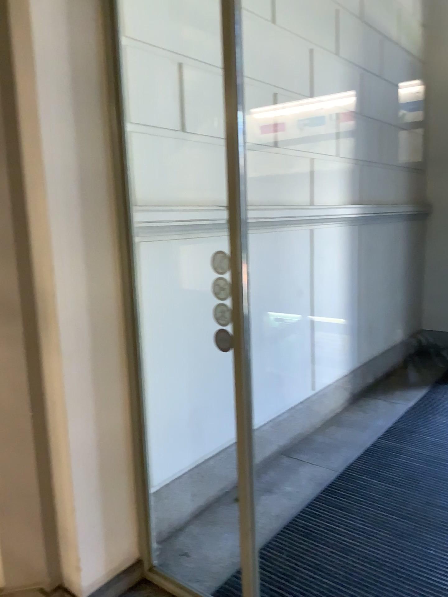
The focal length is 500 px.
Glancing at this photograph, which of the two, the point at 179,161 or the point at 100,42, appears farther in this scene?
the point at 179,161

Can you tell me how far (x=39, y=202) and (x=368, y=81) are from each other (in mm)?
3580

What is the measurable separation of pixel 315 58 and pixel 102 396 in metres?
3.13

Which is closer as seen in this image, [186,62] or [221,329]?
[221,329]

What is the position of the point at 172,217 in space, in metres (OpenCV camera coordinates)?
(-0.27, -0.40, 2.66)

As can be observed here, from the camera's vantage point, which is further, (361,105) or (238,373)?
(361,105)

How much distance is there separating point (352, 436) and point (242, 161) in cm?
231

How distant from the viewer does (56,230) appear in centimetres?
207

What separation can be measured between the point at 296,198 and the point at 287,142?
0.42 m

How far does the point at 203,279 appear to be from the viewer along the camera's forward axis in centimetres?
295

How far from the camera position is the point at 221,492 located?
3166mm

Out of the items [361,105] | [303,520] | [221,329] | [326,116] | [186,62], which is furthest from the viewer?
[361,105]

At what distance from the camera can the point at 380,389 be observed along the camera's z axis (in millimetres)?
4941

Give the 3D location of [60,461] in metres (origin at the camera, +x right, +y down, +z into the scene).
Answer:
(-0.72, 0.75, 2.19)

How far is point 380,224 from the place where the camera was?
16.0 feet

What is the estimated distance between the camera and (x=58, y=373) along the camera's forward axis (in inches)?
84.1

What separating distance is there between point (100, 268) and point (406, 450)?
2713mm

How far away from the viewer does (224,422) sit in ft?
10.6

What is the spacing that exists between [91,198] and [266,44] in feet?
6.15

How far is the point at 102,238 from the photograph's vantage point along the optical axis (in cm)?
221

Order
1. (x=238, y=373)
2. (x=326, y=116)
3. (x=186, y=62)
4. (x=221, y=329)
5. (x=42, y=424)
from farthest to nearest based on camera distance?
(x=326, y=116) > (x=186, y=62) > (x=42, y=424) > (x=221, y=329) > (x=238, y=373)

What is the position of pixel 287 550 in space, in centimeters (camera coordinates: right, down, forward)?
(34, 137, 263)

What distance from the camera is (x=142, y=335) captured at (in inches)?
103
